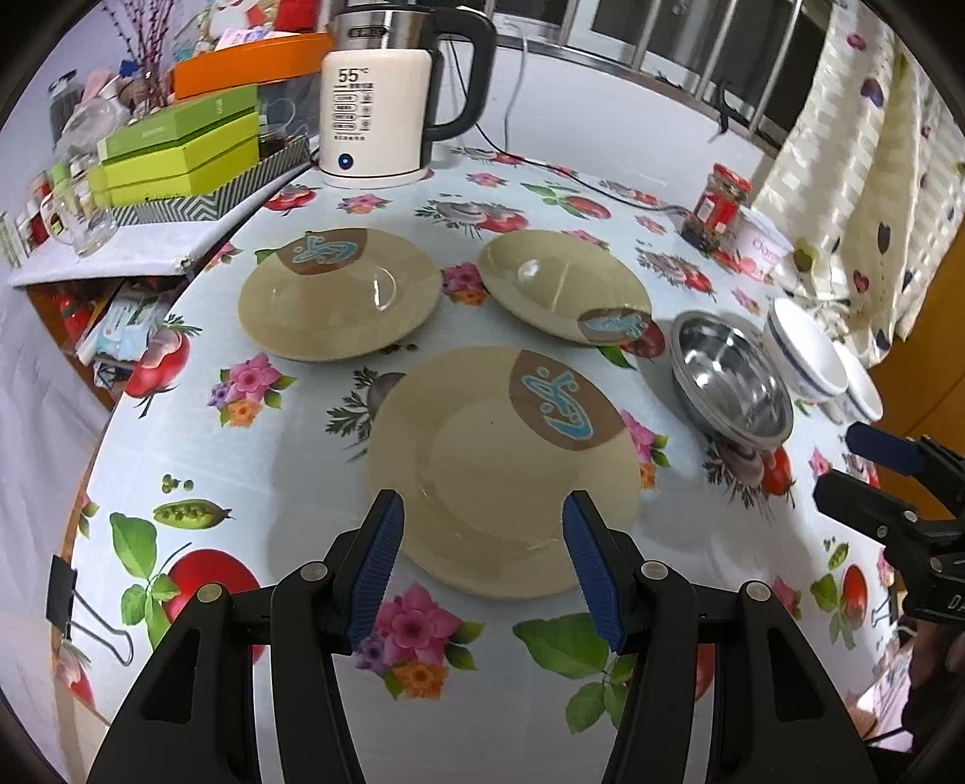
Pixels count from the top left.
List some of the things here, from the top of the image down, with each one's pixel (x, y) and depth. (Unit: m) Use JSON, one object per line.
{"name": "glass jar", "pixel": [725, 191], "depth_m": 0.364}
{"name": "beige plate", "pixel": [563, 286], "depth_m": 0.302}
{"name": "beige plate", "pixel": [339, 294], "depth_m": 0.250}
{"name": "stainless steel bowl", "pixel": [727, 384], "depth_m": 0.273}
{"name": "beige plate", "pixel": [483, 448], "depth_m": 0.203}

